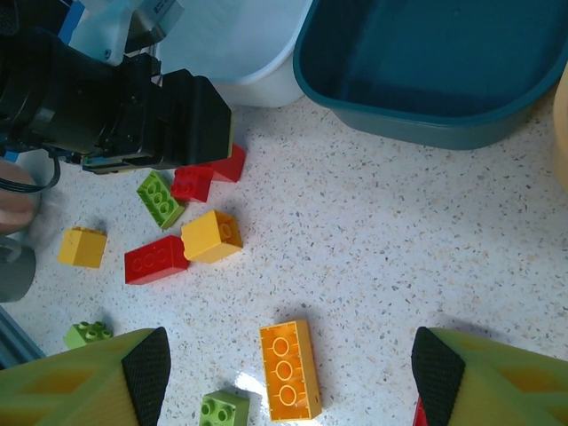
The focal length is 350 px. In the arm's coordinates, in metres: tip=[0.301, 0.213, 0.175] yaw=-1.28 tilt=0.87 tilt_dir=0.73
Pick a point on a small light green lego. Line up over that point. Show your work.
Small light green lego: pixel (164, 209)
Where the gripper would land: (399, 333)
Error right in the picture ≈ -0.220 m
Error up in the picture ≈ 0.121 m
Picture right, in the arm's axes = (cos(yaw), sin(yaw)) = (cos(-1.28), sin(-1.28)) = (0.287, -0.958)
Picture up, in the arm's axes = (-sin(yaw), cos(yaw)) = (0.958, 0.287)
Move = error right * picture right + error up * picture up = -0.220 * (0.287, -0.958) + 0.121 * (0.958, 0.287) = (0.053, 0.245) m
Goal = tip + move = (0.301, 0.213) + (0.053, 0.245) = (0.354, 0.458) m
Length of the move = sqrt(0.053^2 + 0.245^2) = 0.251 m
Lined up to begin with (within 0.02 m)? 0.251 >= 0.02, so no
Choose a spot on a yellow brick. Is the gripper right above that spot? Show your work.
Yellow brick: pixel (211, 237)
Where the gripper would land: (399, 333)
Error right in the picture ≈ -0.138 m
Error up in the picture ≈ 0.076 m
Picture right, in the arm's axes = (cos(yaw), sin(yaw)) = (cos(-1.28), sin(-1.28)) = (0.287, -0.958)
Picture up, in the arm's axes = (-sin(yaw), cos(yaw)) = (0.958, 0.287)
Move = error right * picture right + error up * picture up = -0.138 * (0.287, -0.958) + 0.076 * (0.958, 0.287) = (0.033, 0.154) m
Goal = tip + move = (0.301, 0.213) + (0.033, 0.154) = (0.334, 0.367) m
Length of the move = sqrt(0.033^2 + 0.154^2) = 0.157 m
Lined up (within 0.02 m)? 0.157 >= 0.02, so no
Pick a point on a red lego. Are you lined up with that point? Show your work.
Red lego: pixel (161, 259)
Where the gripper would land: (399, 333)
Error right in the picture ≈ -0.206 m
Error up in the picture ≈ 0.066 m
Picture right, in the arm's axes = (cos(yaw), sin(yaw)) = (cos(-1.28), sin(-1.28)) = (0.287, -0.958)
Picture up, in the arm's axes = (-sin(yaw), cos(yaw)) = (0.958, 0.287)
Move = error right * picture right + error up * picture up = -0.206 * (0.287, -0.958) + 0.066 * (0.958, 0.287) = (0.004, 0.216) m
Goal = tip + move = (0.301, 0.213) + (0.004, 0.216) = (0.305, 0.429) m
Length of the move = sqrt(0.004^2 + 0.216^2) = 0.216 m
Lined up (within 0.02 m)? 0.216 >= 0.02, so no
